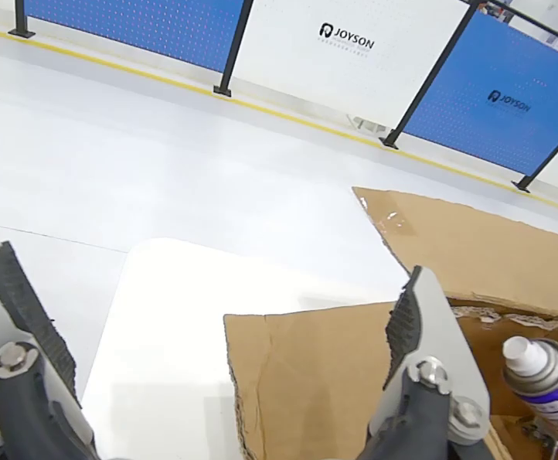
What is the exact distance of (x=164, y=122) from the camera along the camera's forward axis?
7.092ft

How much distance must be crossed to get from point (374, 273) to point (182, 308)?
1.582m

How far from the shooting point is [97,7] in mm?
2363

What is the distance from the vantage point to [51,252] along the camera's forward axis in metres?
1.125

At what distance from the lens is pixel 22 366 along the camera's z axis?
3.42 inches

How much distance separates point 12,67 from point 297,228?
6.209 feet

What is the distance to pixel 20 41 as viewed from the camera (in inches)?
89.60

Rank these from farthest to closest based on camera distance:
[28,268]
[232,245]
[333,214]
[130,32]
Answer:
1. [130,32]
2. [333,214]
3. [232,245]
4. [28,268]

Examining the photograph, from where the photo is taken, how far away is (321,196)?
2.231m

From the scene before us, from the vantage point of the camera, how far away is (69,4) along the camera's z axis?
231.9 centimetres

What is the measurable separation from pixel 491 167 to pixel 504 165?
153 millimetres

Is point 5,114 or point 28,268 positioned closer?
point 28,268

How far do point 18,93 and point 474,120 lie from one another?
3.281 meters

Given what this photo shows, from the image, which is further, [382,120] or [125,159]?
[382,120]

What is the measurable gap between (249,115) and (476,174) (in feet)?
7.450

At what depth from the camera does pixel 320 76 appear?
2.892 meters

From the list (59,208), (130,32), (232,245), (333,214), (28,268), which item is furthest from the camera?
(130,32)

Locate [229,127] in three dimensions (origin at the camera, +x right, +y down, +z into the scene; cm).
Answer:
(-32.1, -67.0, 245.6)

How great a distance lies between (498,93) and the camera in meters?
3.123

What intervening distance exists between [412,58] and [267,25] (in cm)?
109.7

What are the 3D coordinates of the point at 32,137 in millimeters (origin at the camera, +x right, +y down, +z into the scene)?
(-1113, -429, 1545)

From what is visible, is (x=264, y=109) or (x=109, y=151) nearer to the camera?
(x=109, y=151)

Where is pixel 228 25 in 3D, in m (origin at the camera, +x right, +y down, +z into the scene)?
(-0.345, -1.401, 2.571)
